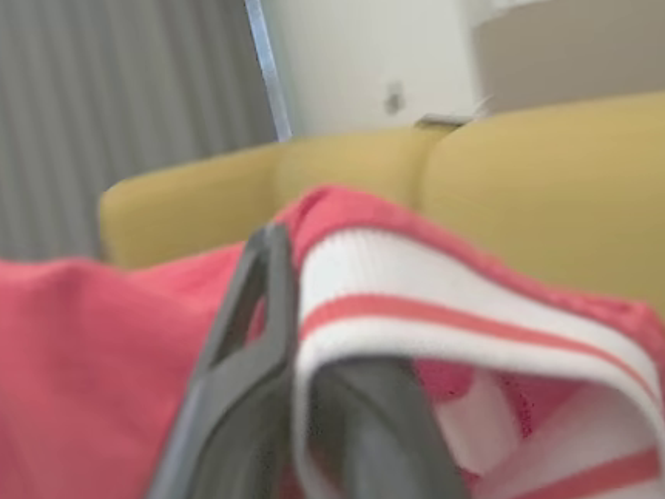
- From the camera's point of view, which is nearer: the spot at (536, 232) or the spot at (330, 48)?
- The spot at (536, 232).
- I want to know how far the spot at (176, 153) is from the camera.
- Approx. 3.56 m.
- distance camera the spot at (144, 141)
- Approx. 3.52 m.
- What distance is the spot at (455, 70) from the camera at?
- Approx. 1.95 m.
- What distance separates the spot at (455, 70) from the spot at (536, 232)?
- Approx. 0.84 m.
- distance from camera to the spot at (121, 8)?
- Approx. 3.44 m.
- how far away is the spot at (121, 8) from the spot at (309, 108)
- Approx. 1.07 m.
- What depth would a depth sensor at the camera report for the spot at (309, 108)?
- Approx. 3.21 m.
